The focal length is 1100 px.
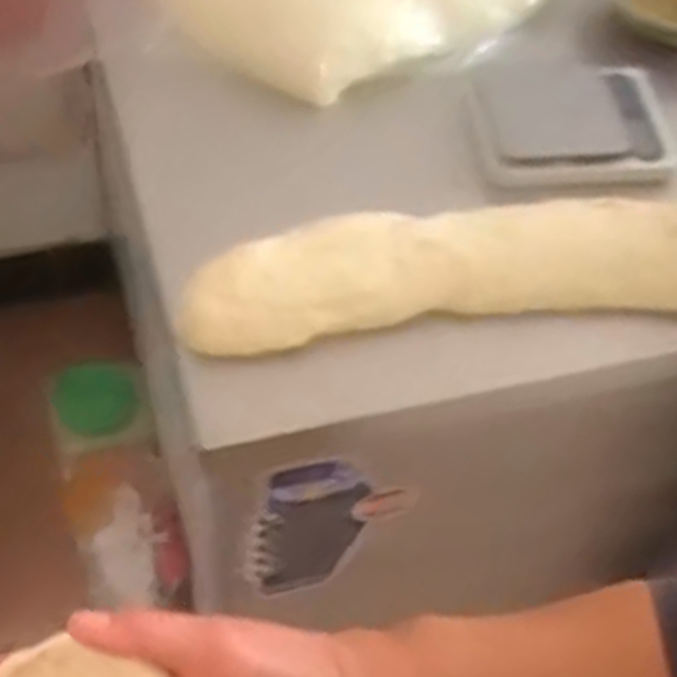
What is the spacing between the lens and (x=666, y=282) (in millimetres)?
921

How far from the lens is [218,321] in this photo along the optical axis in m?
0.87

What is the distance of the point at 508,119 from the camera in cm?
105.1

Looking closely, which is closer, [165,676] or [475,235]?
[165,676]

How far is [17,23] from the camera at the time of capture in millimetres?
1405

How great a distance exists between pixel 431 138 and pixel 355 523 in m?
0.38

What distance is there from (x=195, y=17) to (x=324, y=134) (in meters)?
0.18

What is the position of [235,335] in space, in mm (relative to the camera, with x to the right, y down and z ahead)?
(-83, -3, 875)

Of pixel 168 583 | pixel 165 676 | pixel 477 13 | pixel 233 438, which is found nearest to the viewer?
pixel 165 676

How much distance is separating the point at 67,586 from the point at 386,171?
3.382 ft

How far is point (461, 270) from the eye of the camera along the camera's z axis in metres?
0.90

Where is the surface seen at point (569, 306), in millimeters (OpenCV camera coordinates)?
(188, -27, 912)

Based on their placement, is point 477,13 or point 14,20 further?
point 14,20

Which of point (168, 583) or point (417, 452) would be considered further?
point (168, 583)

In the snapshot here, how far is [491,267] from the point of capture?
0.90m

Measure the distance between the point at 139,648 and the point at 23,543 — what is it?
141.1 centimetres

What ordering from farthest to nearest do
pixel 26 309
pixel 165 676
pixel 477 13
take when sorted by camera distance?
pixel 26 309 → pixel 477 13 → pixel 165 676

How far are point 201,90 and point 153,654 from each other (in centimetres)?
79.0

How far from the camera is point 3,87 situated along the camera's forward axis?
1455 mm

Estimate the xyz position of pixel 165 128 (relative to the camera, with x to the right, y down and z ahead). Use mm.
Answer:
(-190, -231, 1187)

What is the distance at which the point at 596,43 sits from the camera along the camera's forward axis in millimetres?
1182

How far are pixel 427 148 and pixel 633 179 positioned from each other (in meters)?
0.21

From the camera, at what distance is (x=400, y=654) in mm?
492
